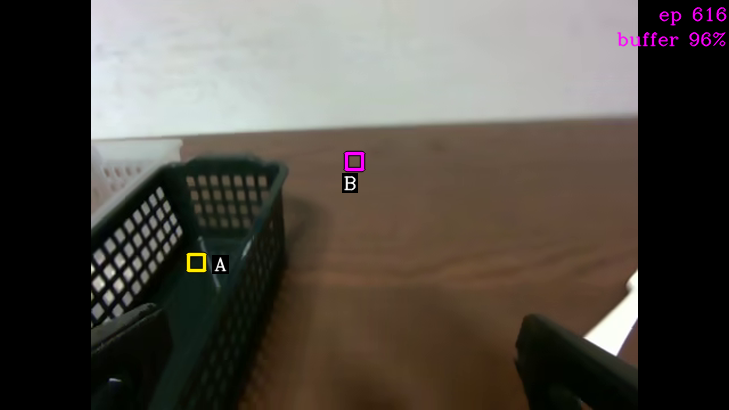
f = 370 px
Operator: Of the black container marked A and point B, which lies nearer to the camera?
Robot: The black container marked A, by the look of it.
